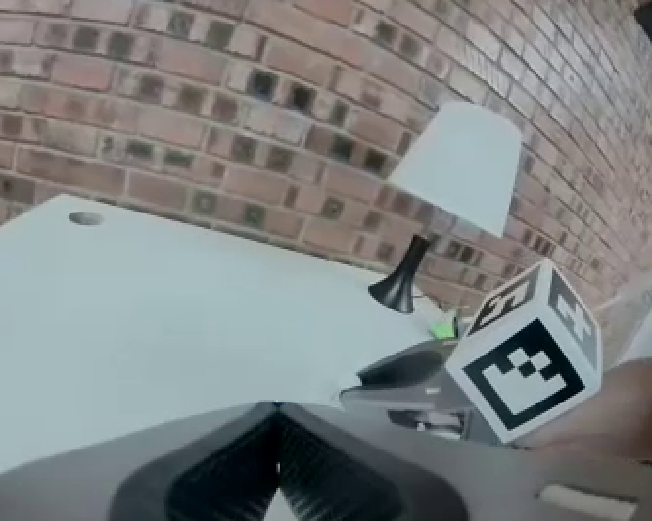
Point 237,42 is at a depth of forty-two centimetres.
Measured from the camera, point 102,140 is forty-one centimetres away.
As far as I can tell, point 445,163 is forty-two centimetres from the camera.
